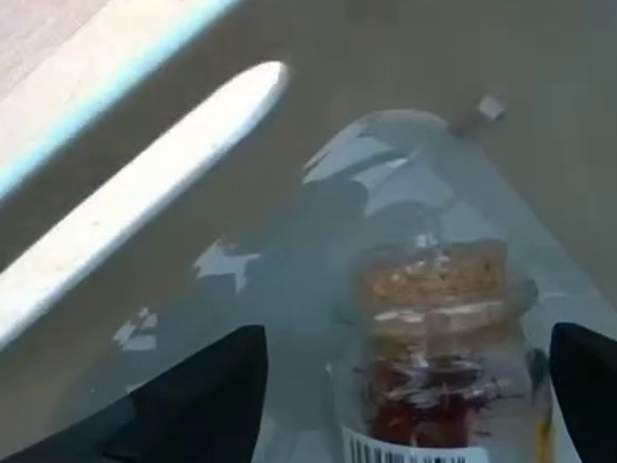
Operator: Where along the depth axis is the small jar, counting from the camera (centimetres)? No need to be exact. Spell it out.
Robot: nine centimetres
